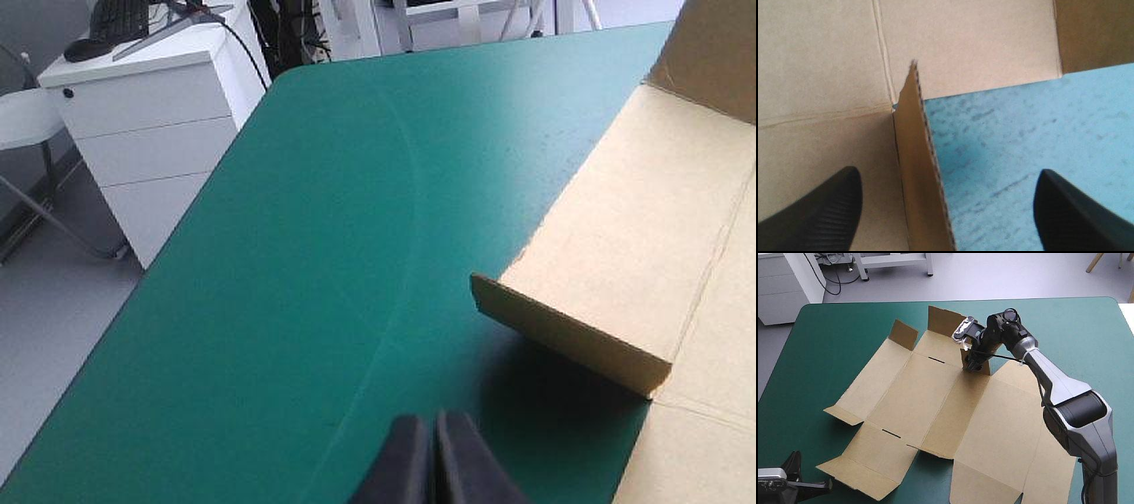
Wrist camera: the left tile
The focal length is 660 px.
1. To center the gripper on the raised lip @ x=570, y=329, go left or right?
right
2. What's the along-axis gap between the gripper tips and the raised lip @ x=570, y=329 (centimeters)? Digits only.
18.2
